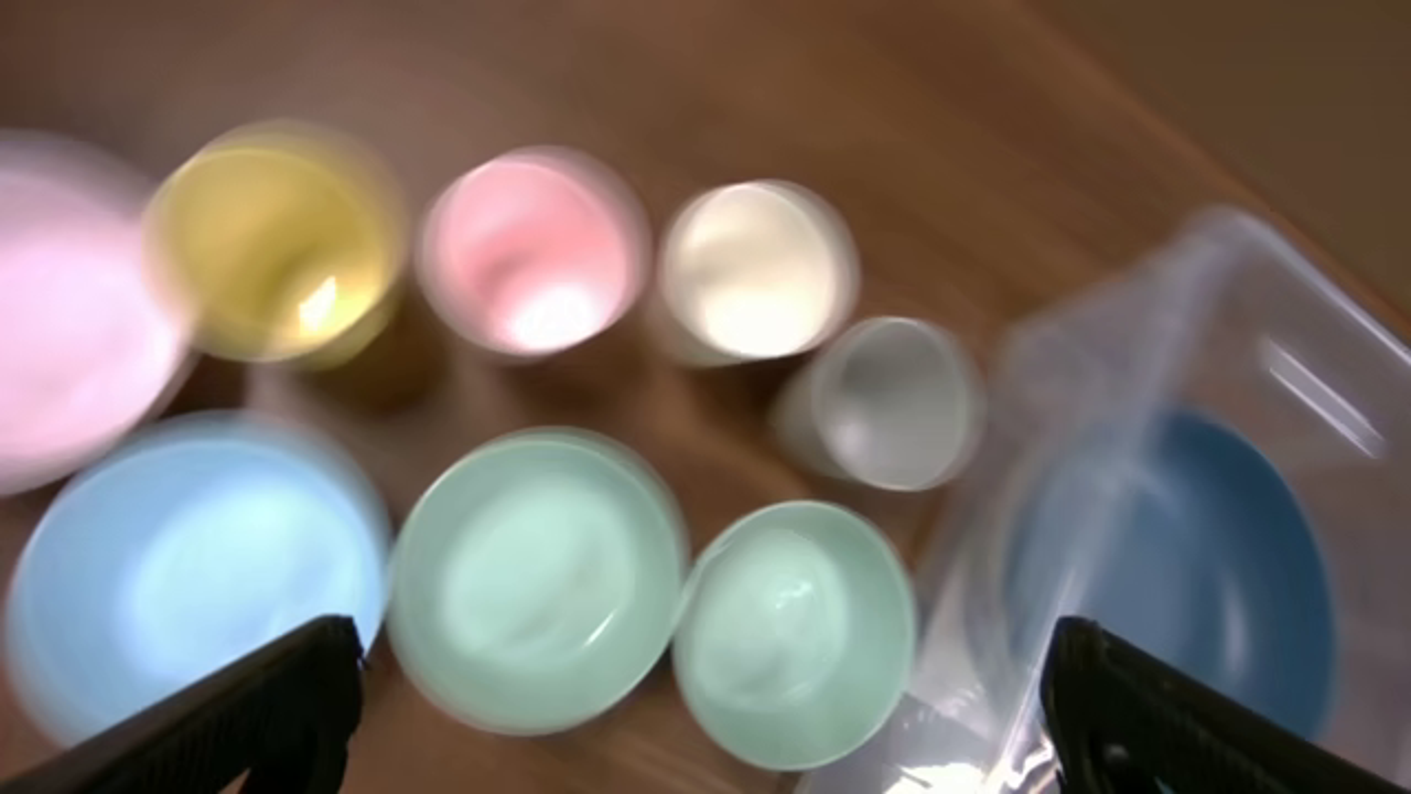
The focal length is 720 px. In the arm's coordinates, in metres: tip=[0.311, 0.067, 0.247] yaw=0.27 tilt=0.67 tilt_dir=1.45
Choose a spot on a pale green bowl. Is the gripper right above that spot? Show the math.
Pale green bowl: pixel (541, 543)
Where the gripper would land: (545, 550)
Error right in the picture ≈ -0.002 m
Error up in the picture ≈ 0.003 m
Picture right, in the arm's axes = (cos(yaw), sin(yaw)) = (cos(0.27), sin(0.27)) = (0.964, 0.267)
Picture up, in the arm's axes = (-sin(yaw), cos(yaw)) = (-0.267, 0.964)
Move = error right × picture right + error up × picture up = -0.002 × (0.964, 0.267) + 0.003 × (-0.267, 0.964) = (-0.003, 0.002) m
Target = tip + move = (0.311, 0.067) + (-0.003, 0.002) = (0.308, 0.069) m
Distance to move = √((-0.003)² + 0.002²) = 0.004 m
Lined up (within 0.02 m)? 0.004 < 0.02, so yes
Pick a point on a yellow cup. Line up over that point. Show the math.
Yellow cup: pixel (276, 228)
Where the gripper would land: (545, 550)
Error right in the picture ≈ -0.120 m
Error up in the picture ≈ 0.135 m
Picture right, in the arm's axes = (cos(yaw), sin(yaw)) = (cos(0.27), sin(0.27)) = (0.964, 0.267)
Picture up, in the arm's axes = (-sin(yaw), cos(yaw)) = (-0.267, 0.964)
Move = error right × picture right + error up × picture up = -0.120 × (0.964, 0.267) + 0.135 × (-0.267, 0.964) = (-0.152, 0.098) m
Target = tip + move = (0.311, 0.067) + (-0.152, 0.098) = (0.159, 0.165) m
Distance to move = √((-0.152)² + 0.098²) = 0.181 m
Lined up already (within 0.02 m)? 0.181 ≥ 0.02, so no
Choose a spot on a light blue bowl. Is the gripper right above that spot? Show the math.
Light blue bowl: pixel (212, 539)
Where the gripper would land: (545, 550)
Error right in the picture ≈ -0.140 m
Error up in the picture ≈ 0.004 m
Picture right, in the arm's axes = (cos(yaw), sin(yaw)) = (cos(0.27), sin(0.27)) = (0.964, 0.267)
Picture up, in the arm's axes = (-sin(yaw), cos(yaw)) = (-0.267, 0.964)
Move = error right × picture right + error up × picture up = -0.140 × (0.964, 0.267) + 0.004 × (-0.267, 0.964) = (-0.136, -0.034) m
Target = tip + move = (0.311, 0.067) + (-0.136, -0.034) = (0.175, 0.033) m
Distance to move = √((-0.136)² + (-0.034)²) = 0.140 m
Lined up (within 0.02 m)? 0.140 ≥ 0.02, so no
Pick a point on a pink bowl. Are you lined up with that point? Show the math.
Pink bowl: pixel (532, 234)
Where the gripper would land: (545, 550)
Error right in the picture ≈ -0.015 m
Error up in the picture ≈ 0.143 m
Picture right, in the arm's axes = (cos(yaw), sin(yaw)) = (cos(0.27), sin(0.27)) = (0.964, 0.267)
Picture up, in the arm's axes = (-sin(yaw), cos(yaw)) = (-0.267, 0.964)
Move = error right × picture right + error up × picture up = -0.015 × (0.964, 0.267) + 0.143 × (-0.267, 0.964) = (-0.053, 0.134) m
Target = tip + move = (0.311, 0.067) + (-0.053, 0.134) = (0.258, 0.201) m
Distance to move = √((-0.053)² + 0.134²) = 0.144 m
Lined up (within 0.02 m)? 0.144 ≥ 0.02, so no
